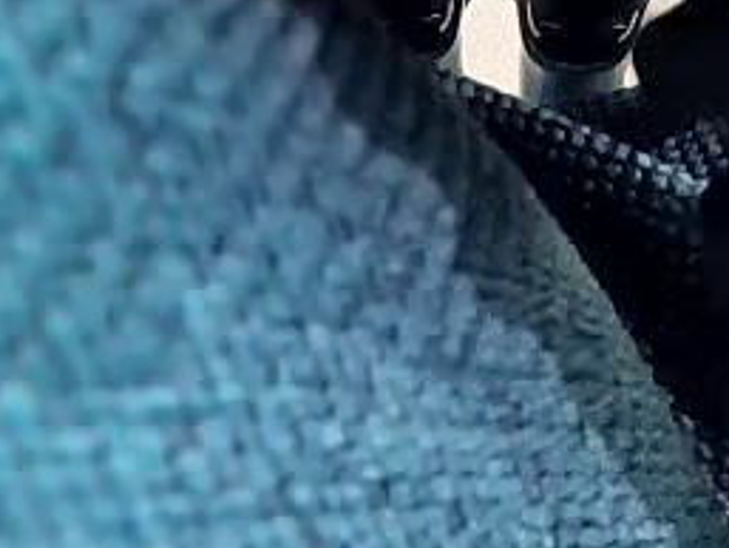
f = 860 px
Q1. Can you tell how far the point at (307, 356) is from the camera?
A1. Approx. 6.6 cm

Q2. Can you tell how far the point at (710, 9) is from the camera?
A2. Approx. 6.0 cm

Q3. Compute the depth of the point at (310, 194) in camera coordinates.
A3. Approx. 7.0 cm

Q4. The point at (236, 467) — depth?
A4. Approx. 6.0 cm

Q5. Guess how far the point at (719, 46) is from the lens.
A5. Approx. 5.9 cm

